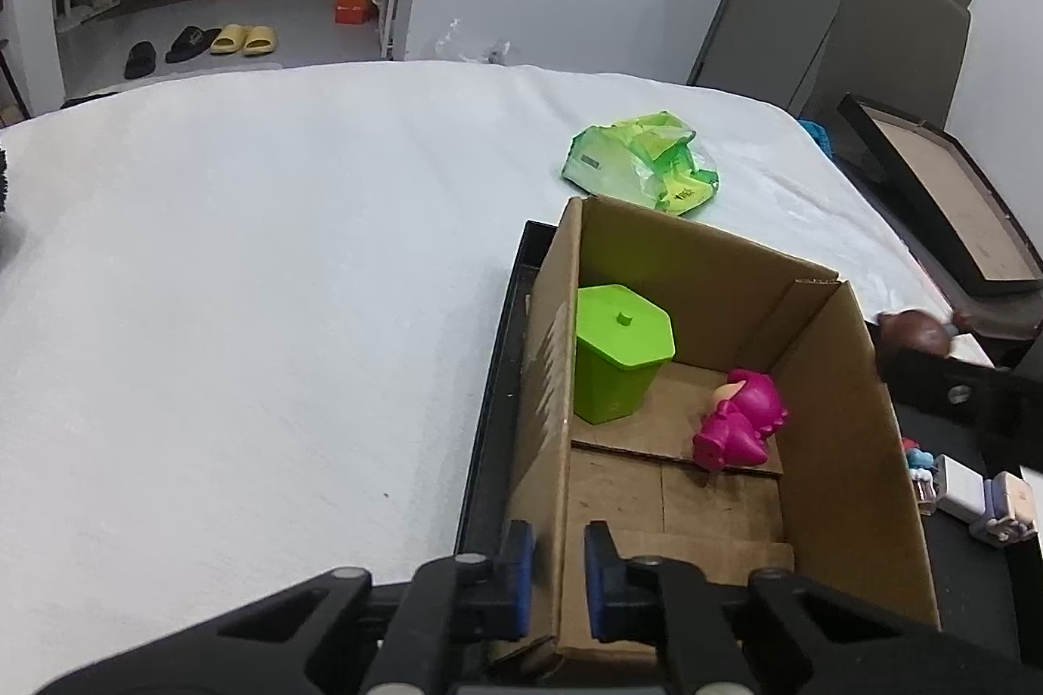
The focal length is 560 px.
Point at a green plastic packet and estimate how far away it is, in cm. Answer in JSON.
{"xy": [642, 161], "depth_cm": 39.3}
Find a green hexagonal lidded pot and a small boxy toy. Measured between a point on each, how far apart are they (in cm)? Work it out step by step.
Green hexagonal lidded pot: pixel (623, 357), depth ≈ 24.3 cm
Small boxy toy: pixel (1007, 515), depth ≈ 28.5 cm
Offset in the image plane ≈ 29.1 cm
Depth offset = 28.5 - 24.3 = 4.2 cm
Distance = sqrt(offset in the image plane^2 + depth offset^2) = sqrt(29.1^2 + 4.2^2) = 29.4 cm
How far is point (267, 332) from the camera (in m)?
0.279
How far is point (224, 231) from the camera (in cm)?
31.5
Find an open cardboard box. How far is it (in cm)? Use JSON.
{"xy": [830, 425], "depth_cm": 25.6}
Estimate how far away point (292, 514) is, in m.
0.226
